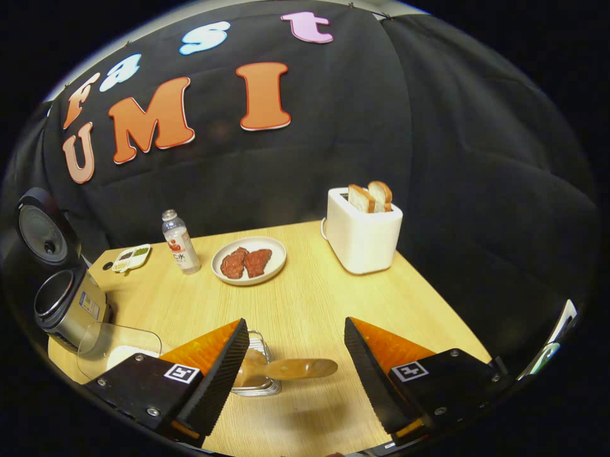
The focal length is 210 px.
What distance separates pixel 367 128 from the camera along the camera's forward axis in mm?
610

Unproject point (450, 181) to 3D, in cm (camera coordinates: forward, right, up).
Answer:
(52.9, 48.0, 17.6)

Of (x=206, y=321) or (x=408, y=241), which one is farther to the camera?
(x=408, y=241)

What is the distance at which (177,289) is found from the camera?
41.6cm

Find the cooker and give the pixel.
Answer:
(67,308)

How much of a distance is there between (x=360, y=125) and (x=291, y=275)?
58.8cm

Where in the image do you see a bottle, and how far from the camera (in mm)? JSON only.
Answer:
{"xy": [180, 242], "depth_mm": 432}

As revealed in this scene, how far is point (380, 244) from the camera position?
1.290 feet

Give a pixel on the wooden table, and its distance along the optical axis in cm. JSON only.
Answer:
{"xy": [319, 298], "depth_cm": 38.7}

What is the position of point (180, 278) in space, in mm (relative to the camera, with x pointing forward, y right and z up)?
(455, -330, -152)

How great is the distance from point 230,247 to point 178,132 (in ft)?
1.52

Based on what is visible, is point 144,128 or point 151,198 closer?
point 144,128

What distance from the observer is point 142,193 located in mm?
562

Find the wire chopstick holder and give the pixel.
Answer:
(263, 380)

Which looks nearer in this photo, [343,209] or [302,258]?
[343,209]

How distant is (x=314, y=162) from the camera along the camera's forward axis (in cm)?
64.6

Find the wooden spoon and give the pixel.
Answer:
[293, 369]

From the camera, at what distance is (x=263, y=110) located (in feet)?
1.73

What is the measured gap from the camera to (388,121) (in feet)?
1.98

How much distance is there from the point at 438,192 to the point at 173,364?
780mm

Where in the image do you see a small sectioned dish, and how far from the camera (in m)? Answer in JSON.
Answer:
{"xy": [131, 258], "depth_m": 0.517}

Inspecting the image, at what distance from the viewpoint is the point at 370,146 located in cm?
64.7

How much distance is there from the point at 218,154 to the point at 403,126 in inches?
26.68
